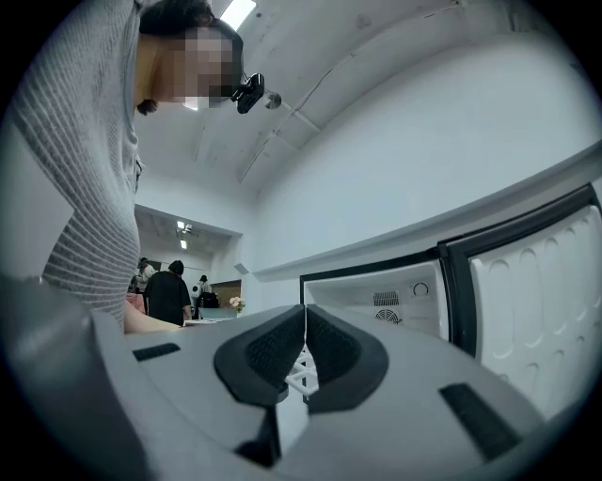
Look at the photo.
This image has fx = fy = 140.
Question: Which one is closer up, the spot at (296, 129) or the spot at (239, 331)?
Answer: the spot at (239, 331)

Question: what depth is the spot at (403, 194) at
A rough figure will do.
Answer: roughly 0.8m

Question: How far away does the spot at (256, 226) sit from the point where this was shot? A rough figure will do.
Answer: roughly 2.5m

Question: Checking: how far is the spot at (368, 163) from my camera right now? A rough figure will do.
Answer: roughly 1.0m

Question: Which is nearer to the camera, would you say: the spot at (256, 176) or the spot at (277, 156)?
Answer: the spot at (277, 156)

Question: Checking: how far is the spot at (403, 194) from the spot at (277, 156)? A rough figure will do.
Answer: roughly 2.0m

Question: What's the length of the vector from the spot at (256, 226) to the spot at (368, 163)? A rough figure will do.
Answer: roughly 2.0m

